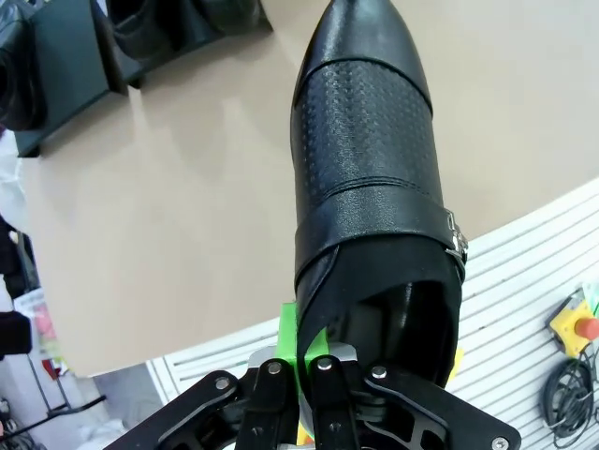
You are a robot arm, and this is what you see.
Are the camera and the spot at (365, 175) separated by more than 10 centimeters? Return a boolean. True
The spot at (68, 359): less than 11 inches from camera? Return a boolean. False
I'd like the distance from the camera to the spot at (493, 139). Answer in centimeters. 39.6 centimeters.
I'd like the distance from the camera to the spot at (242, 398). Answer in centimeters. 9.6 centimeters.
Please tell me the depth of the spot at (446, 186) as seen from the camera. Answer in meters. 0.400 meters.
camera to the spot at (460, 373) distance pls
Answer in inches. 20.1 inches.
